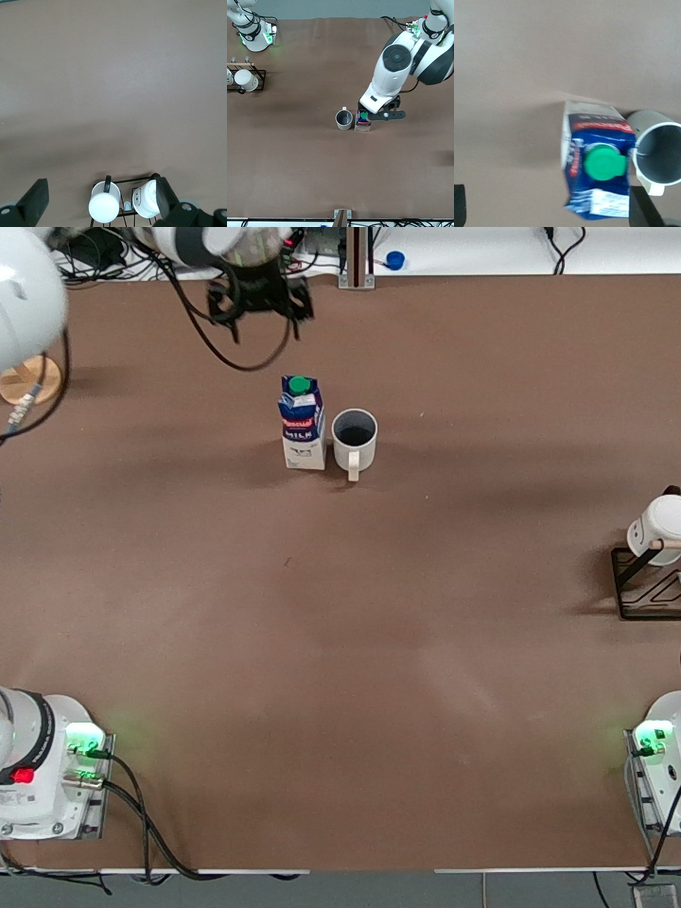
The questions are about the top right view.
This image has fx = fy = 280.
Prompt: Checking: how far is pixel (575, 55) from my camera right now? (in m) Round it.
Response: ~0.42 m.

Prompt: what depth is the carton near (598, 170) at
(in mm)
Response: ~246 mm.

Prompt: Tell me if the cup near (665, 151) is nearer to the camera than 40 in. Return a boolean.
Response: True

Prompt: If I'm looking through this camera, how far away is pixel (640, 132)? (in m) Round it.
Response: ~0.35 m.

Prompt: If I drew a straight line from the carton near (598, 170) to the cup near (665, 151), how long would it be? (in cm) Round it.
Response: ~22 cm.

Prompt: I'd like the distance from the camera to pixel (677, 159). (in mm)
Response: ~391 mm.

